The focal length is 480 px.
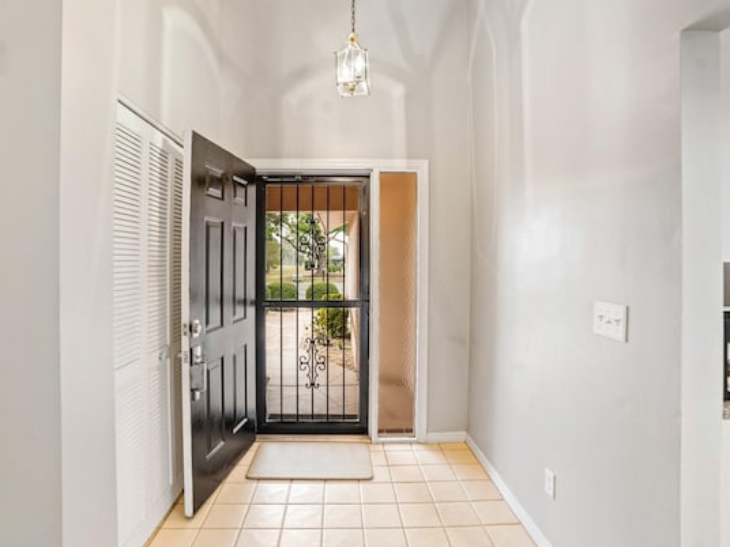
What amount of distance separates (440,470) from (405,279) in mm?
1795

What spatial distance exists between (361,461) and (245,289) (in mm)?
1422

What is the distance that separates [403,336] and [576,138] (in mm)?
2864

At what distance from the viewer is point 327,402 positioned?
378 cm

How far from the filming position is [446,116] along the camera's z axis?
11.5ft

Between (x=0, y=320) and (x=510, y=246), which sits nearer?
(x=0, y=320)

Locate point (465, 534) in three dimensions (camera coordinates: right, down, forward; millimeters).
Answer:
(500, 1309, 2453)

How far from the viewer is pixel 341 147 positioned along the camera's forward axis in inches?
137

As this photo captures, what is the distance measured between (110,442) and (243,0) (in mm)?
3101

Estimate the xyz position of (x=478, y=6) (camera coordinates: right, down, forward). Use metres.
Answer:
(0.77, -1.83, 3.24)

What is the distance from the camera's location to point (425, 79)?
11.5 ft

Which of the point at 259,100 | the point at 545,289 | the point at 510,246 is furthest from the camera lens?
the point at 259,100

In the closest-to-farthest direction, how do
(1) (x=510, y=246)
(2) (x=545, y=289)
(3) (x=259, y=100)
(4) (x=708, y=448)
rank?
(4) (x=708, y=448) → (2) (x=545, y=289) → (1) (x=510, y=246) → (3) (x=259, y=100)

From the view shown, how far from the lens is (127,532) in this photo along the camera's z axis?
2.08 meters

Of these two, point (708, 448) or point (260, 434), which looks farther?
point (260, 434)

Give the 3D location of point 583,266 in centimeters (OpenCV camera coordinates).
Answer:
(87, -3, 194)

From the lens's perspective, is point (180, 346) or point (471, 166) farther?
point (471, 166)

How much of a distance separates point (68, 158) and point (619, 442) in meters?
2.11

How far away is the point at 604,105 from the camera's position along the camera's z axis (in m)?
1.77

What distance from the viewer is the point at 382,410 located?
4300 millimetres

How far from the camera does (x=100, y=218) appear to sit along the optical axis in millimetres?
1734

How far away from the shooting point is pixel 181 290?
7.99ft

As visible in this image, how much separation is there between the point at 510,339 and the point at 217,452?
1824 mm
